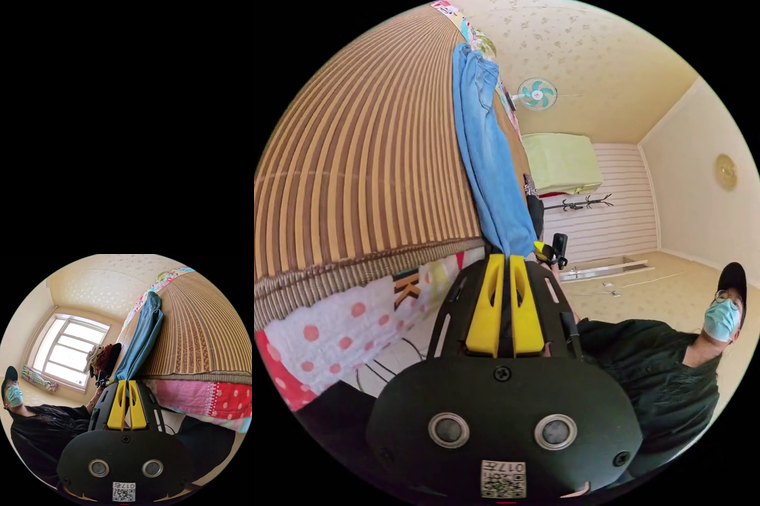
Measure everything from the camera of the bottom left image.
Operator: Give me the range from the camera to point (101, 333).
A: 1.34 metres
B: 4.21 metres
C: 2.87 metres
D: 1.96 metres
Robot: D
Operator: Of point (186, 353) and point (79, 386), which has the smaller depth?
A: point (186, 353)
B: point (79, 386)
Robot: A
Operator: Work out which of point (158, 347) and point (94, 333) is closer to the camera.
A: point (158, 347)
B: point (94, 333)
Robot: A
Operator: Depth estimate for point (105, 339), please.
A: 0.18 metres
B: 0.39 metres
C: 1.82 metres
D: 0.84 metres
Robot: C
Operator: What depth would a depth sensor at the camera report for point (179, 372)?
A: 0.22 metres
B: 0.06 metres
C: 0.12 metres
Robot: C
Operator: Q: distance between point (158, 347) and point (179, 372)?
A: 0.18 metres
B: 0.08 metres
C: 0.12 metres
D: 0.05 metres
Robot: C
